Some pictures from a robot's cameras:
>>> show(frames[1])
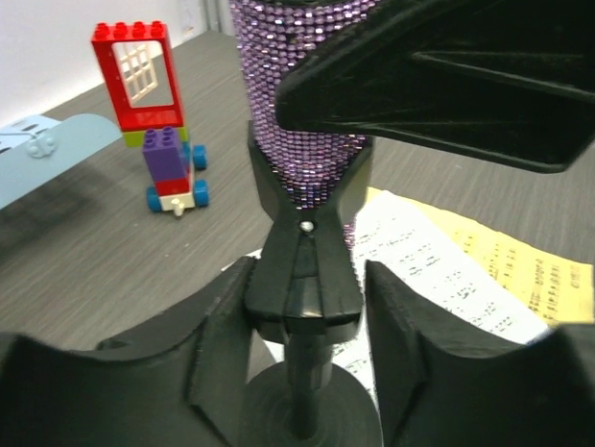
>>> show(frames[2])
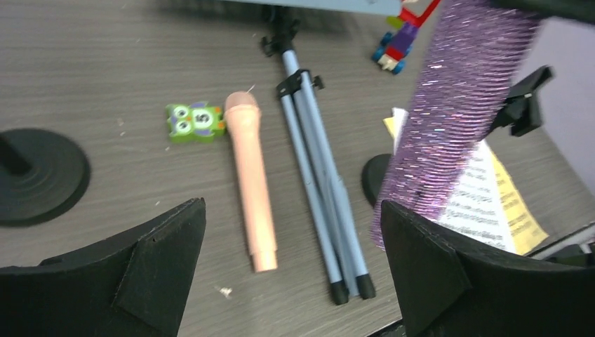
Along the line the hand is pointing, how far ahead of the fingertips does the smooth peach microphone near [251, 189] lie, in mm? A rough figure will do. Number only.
131
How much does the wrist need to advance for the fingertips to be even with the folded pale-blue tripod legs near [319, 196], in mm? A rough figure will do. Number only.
153
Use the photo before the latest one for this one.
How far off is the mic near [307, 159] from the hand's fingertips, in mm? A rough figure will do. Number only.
41
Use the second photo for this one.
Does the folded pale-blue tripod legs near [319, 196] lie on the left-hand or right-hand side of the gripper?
right
